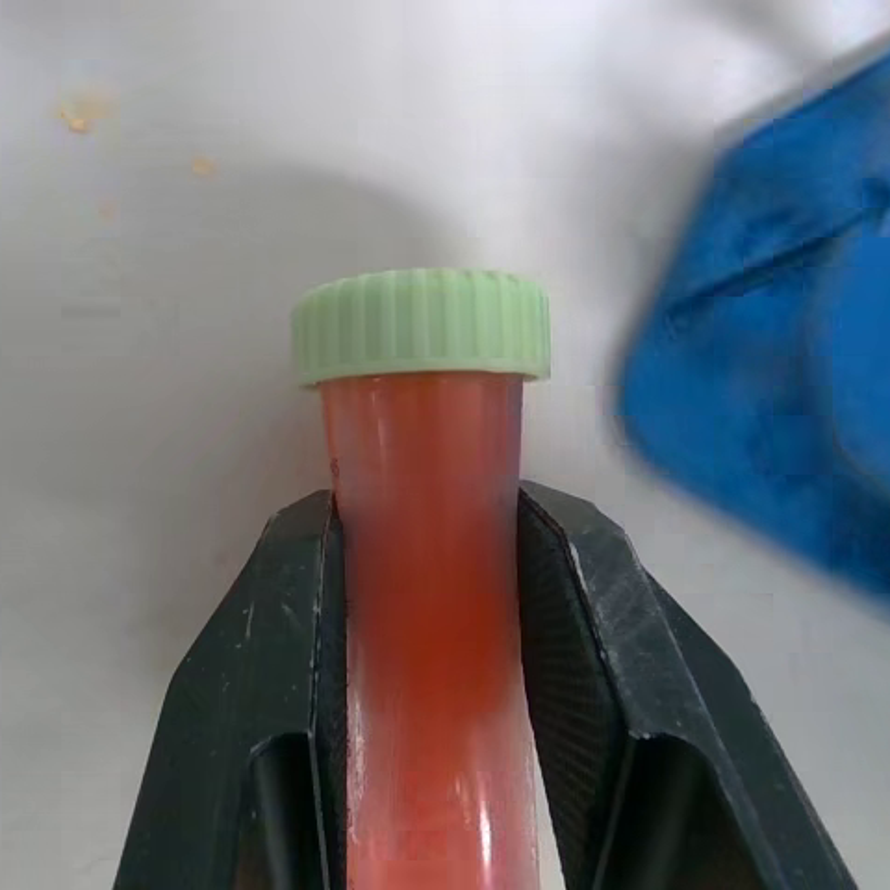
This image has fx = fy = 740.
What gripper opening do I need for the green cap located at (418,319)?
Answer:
11 mm
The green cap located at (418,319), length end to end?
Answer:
31 mm
